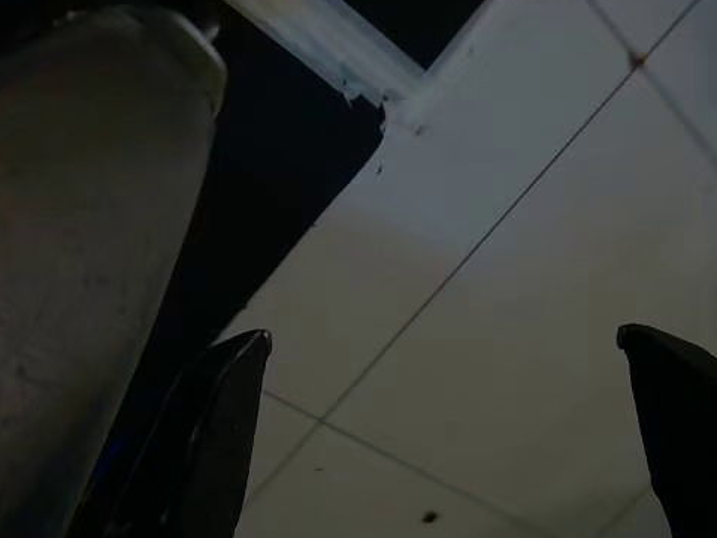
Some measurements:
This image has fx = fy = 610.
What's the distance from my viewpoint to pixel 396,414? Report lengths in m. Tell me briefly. In camera coordinates, pixel 396,414 has a depth of 0.629 m.
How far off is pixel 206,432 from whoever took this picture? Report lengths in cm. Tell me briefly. From the viewpoint of this photo, pixel 206,432 is 7.9 cm away.
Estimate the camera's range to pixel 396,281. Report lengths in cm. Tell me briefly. Seen from the camera, pixel 396,281 lies at a depth of 55.2 cm.
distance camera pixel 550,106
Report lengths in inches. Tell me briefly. Pixel 550,106 sits 19.6 in from the camera.
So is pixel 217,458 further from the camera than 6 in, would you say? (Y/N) N
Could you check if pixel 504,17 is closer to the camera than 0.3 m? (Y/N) N
